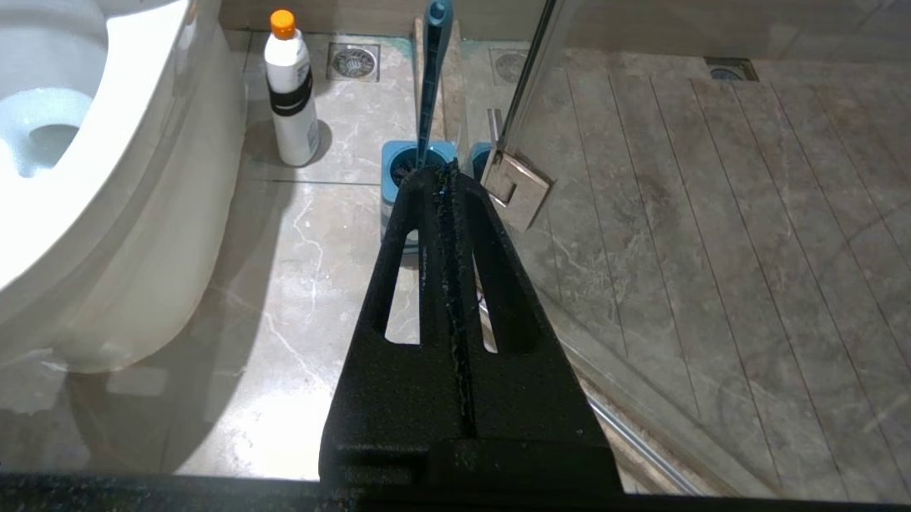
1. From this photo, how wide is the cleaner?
5.8 cm
